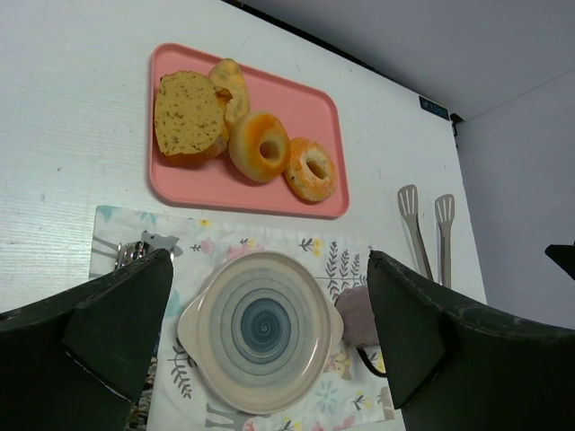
[INFO] the spot at pixel x=407, y=161 camera range: 27.3 inches
[INFO] Euclidean distance the round striped plate located at x=261, y=328 to the spot at pixel x=44, y=333: 14.8 inches
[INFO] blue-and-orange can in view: False
[INFO] which nearer the spot at pixel x=67, y=357 vs the pink tray located at x=296, y=100: The spot at pixel x=67, y=357
[INFO] bread position in the image: x=187, y=116
